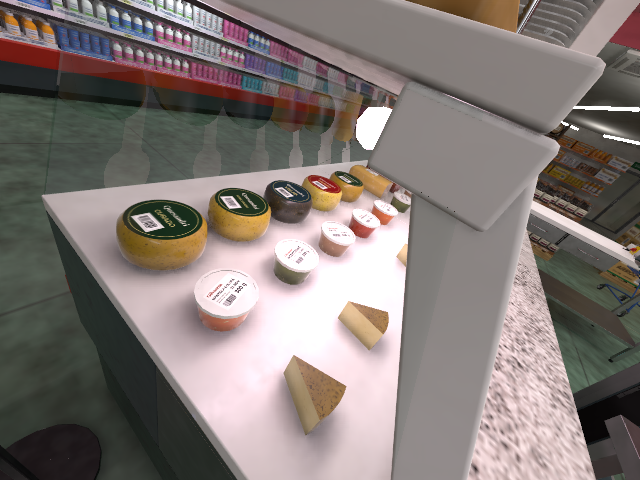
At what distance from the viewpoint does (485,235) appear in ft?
0.30

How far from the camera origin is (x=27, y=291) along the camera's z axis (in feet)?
3.70

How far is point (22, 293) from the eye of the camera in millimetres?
1116

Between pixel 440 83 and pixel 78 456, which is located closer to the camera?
pixel 440 83

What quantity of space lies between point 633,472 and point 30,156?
3.21m

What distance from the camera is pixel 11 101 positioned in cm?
228.9

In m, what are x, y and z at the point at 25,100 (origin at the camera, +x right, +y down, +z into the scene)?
(-2.834, -1.342, 2.387)

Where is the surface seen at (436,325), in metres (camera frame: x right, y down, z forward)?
(0.053, 0.039, 0.113)

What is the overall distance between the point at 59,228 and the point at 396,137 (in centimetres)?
77.3

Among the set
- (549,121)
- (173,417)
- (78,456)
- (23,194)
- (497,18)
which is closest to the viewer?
(549,121)

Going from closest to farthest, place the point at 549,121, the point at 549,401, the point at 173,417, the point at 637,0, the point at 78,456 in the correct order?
1. the point at 549,121
2. the point at 173,417
3. the point at 549,401
4. the point at 78,456
5. the point at 637,0

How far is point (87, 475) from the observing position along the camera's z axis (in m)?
0.77

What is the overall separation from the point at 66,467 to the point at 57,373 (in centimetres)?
34.1

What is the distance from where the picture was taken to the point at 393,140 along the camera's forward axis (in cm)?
9.9

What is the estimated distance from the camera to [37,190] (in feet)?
5.24

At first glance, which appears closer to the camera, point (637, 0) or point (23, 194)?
point (23, 194)

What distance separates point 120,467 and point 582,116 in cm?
1334.8

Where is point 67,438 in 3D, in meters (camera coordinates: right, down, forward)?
(-0.833, 0.655, 0.818)

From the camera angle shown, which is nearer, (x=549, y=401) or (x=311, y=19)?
(x=311, y=19)

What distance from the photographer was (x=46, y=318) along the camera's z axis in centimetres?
107.4

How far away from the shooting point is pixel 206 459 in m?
0.42

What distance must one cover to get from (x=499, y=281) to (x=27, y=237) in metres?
2.05

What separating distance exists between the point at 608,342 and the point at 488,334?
13.765 feet
